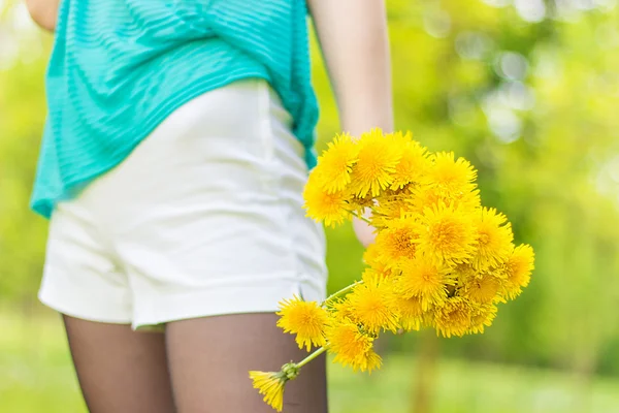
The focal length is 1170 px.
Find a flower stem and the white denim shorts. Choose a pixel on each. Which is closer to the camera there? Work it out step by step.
Flower stem: at (341, 292), depth ≈ 100.1 cm
White denim shorts: at (192, 220), depth ≈ 124.5 cm
Compare the depths: 100.1 < 124.5
Answer: flower stem
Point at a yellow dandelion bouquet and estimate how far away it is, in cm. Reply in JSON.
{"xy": [404, 255], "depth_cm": 95.3}
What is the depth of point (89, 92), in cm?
133.7
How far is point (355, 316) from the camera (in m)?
0.956
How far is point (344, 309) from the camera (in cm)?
96.6
